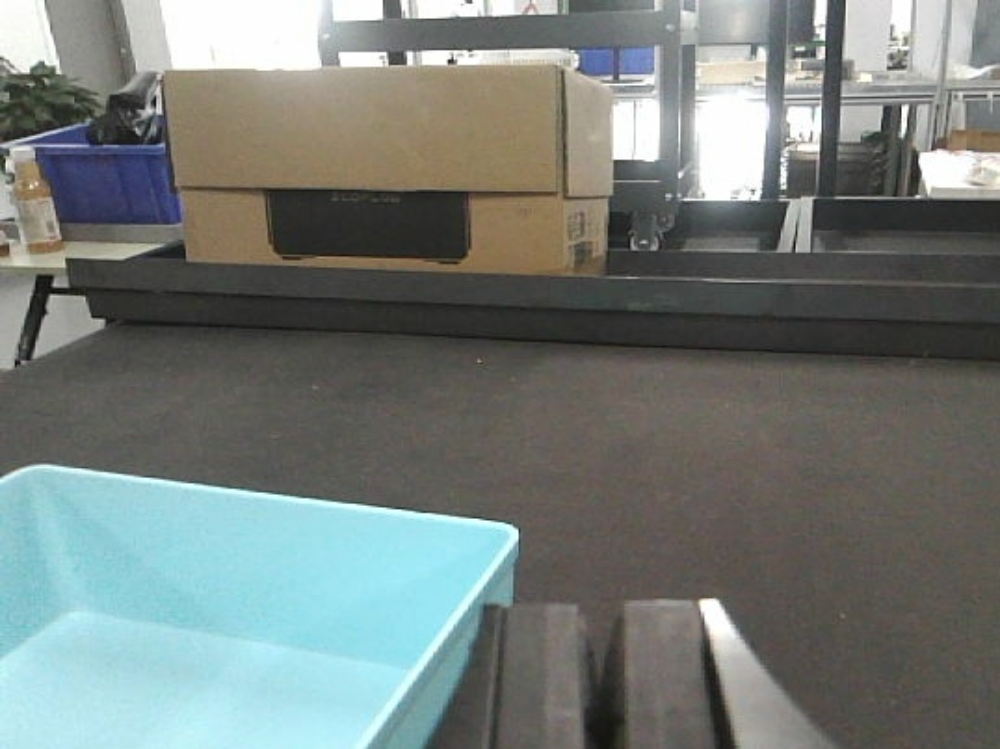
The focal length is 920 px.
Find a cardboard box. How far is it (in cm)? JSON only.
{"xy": [452, 168], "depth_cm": 103.5}
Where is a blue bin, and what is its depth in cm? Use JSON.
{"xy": [233, 664], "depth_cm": 53.9}
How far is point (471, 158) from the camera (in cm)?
102.8
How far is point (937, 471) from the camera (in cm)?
72.6
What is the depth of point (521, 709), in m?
0.093
